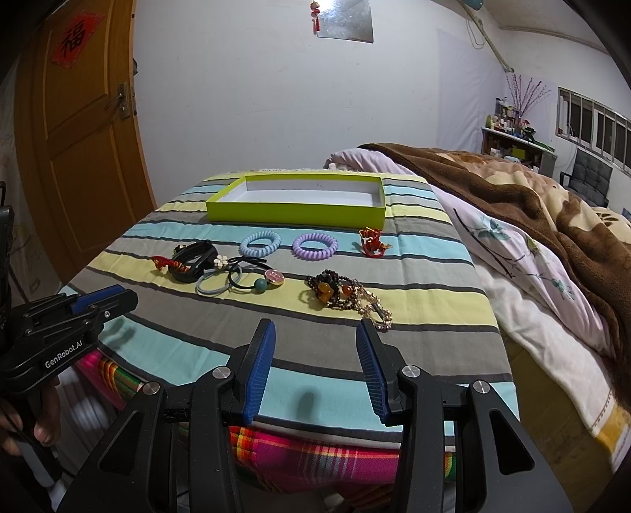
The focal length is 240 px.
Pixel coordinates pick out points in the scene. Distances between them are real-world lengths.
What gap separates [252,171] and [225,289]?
46.9 centimetres

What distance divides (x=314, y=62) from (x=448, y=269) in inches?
58.80

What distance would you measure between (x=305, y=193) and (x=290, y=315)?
29.6 cm

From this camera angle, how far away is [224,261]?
0.26 metres

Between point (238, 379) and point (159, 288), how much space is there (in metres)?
0.23

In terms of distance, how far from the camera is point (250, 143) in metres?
1.29

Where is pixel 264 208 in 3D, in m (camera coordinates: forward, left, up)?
(0.340, 0.072, 0.081)

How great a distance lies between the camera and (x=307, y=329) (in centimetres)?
19.8

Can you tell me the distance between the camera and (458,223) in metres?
0.47

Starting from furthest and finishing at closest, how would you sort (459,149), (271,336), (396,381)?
(459,149) > (271,336) > (396,381)

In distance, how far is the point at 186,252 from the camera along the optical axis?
0.28 meters

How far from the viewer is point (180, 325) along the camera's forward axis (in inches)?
7.81

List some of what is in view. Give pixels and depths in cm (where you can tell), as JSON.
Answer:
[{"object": "empty lime-green box", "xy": [296, 211], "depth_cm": 33.4}, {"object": "purple coil hair tie", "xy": [316, 247]}, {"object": "red ornament", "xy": [373, 243], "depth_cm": 28.1}, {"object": "black band", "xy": [193, 261]}, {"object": "brown blanket", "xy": [532, 197]}, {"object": "wooden door", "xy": [79, 138]}]

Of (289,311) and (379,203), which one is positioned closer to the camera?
(289,311)

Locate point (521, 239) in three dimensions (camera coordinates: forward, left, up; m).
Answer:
(0.371, -0.436, 0.053)

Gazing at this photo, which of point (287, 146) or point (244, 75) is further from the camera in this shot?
point (287, 146)

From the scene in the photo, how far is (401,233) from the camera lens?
31.1 centimetres

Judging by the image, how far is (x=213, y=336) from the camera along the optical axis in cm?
19.0
